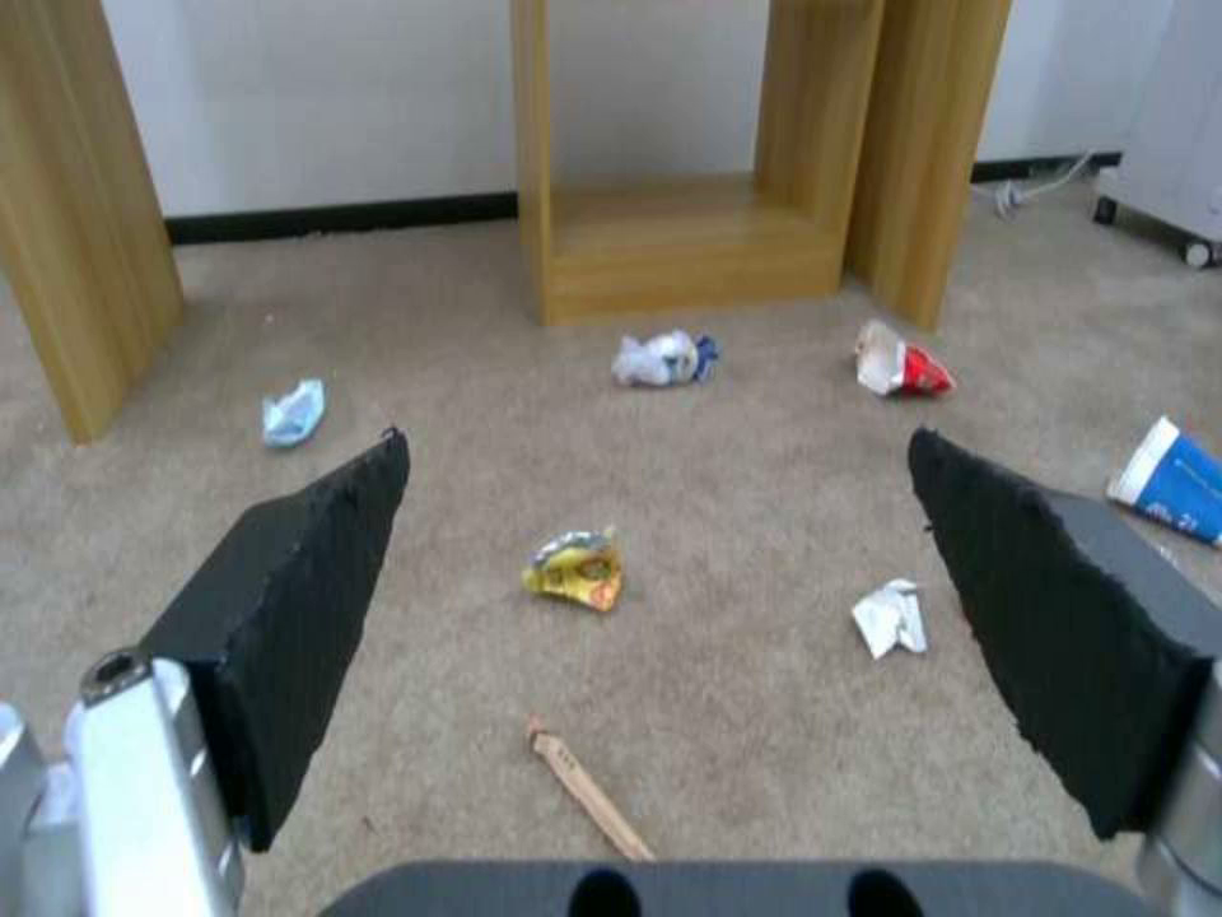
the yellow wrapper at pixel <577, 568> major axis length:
0.105 m
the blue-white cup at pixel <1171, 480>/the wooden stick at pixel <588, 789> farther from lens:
the blue-white cup
